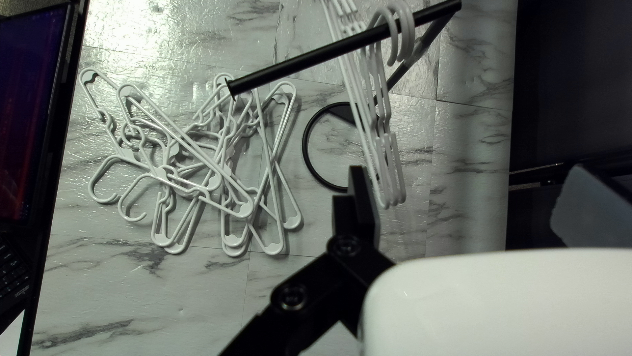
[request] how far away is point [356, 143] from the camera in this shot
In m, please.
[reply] About 0.629 m from the camera.
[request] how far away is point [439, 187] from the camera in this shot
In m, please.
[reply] About 0.644 m from the camera.
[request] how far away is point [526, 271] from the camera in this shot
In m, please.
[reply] About 0.073 m from the camera.
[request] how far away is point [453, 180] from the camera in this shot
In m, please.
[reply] About 0.649 m from the camera.
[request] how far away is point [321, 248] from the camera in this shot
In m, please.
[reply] About 0.604 m from the camera.
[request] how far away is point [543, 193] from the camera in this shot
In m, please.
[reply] About 0.721 m from the camera.
